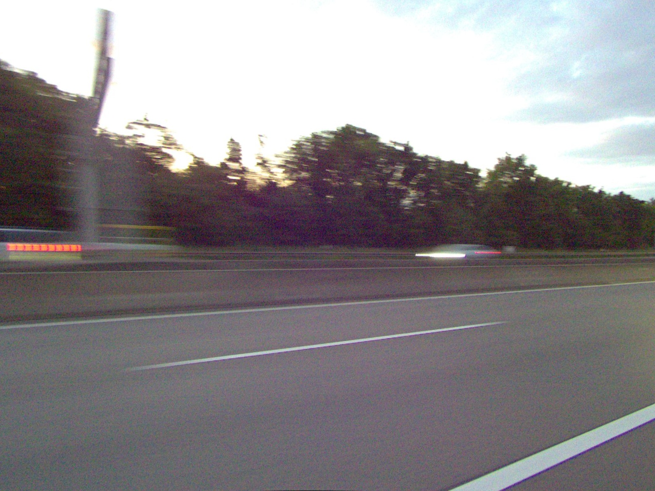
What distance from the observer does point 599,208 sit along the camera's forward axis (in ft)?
254

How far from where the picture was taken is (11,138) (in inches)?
1131

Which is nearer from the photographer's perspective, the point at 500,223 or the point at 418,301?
the point at 418,301

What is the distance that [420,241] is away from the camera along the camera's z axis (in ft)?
170

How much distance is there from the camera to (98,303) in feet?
26.4

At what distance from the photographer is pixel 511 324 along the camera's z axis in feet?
27.0

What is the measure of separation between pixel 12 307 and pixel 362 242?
3882cm

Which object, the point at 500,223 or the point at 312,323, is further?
the point at 500,223

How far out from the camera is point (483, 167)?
187ft

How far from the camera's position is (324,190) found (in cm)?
4700

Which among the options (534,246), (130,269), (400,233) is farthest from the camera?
(534,246)

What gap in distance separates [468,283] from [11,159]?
32682mm

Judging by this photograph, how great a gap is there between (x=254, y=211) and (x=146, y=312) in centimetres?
3103

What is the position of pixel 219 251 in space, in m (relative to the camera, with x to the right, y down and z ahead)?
(-7.99, 0.43, 29.49)

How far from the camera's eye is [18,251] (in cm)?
1762

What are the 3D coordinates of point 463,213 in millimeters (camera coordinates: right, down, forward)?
(17271, -3959, 52122)

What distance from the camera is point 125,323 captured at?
7.37m

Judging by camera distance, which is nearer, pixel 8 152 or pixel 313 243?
pixel 8 152

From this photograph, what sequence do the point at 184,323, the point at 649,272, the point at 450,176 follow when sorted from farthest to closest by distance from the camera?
the point at 450,176
the point at 649,272
the point at 184,323

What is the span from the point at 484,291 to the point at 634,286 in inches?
326

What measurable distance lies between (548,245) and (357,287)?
67052 millimetres

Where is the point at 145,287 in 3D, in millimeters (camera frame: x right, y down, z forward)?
(-3950, 877, 8577)

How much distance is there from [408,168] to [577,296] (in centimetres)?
3569
